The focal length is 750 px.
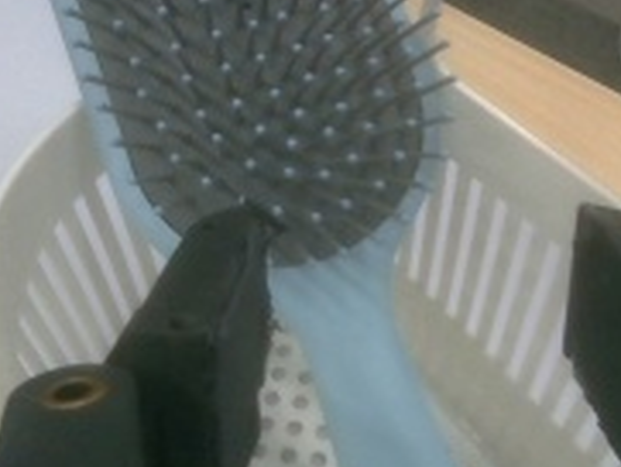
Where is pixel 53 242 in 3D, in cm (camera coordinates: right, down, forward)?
(-5.5, 0.2, 16.4)

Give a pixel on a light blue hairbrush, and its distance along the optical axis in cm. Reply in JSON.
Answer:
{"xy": [245, 22], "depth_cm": 14.2}

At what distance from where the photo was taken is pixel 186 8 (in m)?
0.14

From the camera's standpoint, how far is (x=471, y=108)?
0.538 ft

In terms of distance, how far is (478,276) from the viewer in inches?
7.55

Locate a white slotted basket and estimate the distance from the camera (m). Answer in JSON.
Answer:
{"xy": [53, 228], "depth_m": 0.164}

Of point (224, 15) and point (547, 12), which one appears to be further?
point (547, 12)

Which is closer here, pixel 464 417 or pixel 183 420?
pixel 183 420

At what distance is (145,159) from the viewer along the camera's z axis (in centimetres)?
14.6

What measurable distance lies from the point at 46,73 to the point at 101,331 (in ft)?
0.67

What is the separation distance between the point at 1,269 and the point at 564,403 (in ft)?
0.44

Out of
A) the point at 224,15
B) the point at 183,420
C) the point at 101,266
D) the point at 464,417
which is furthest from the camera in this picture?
the point at 464,417

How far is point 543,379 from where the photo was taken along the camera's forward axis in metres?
0.19

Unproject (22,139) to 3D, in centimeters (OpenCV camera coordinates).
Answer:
(-12.0, -4.0, 31.8)

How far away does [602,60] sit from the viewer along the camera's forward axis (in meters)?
1.48

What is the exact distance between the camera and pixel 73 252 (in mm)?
171

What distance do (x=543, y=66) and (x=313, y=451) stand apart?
0.24 m

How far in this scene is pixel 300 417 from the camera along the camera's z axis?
0.22 m

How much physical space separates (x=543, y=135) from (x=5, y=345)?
0.26 metres
